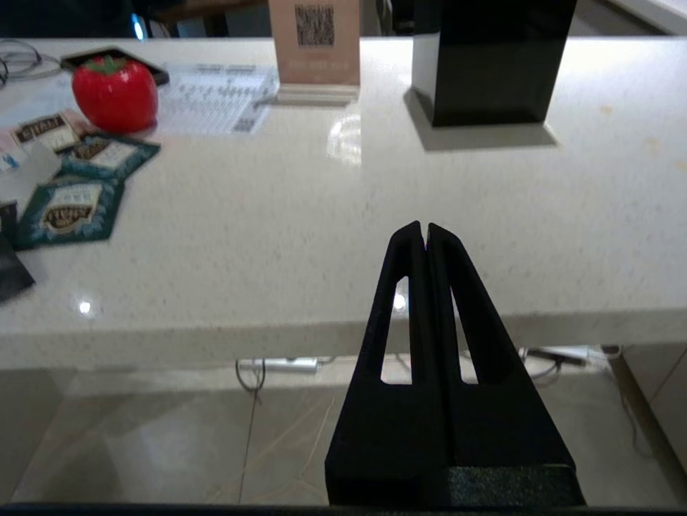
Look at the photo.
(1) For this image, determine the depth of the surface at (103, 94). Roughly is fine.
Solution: 19 in
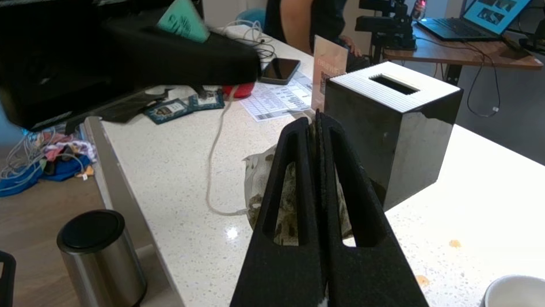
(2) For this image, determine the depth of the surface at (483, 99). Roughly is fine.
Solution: 64 in
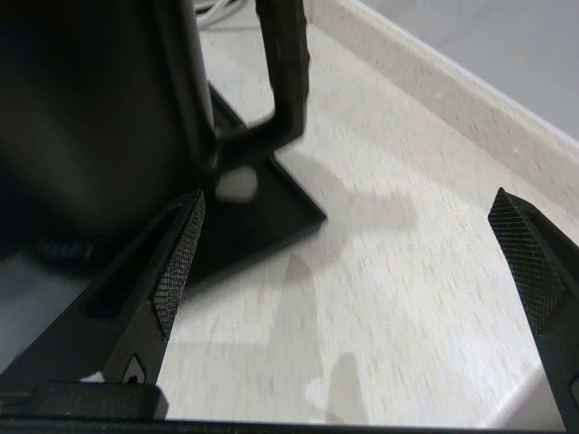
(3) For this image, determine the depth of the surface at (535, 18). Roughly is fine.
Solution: 11 in
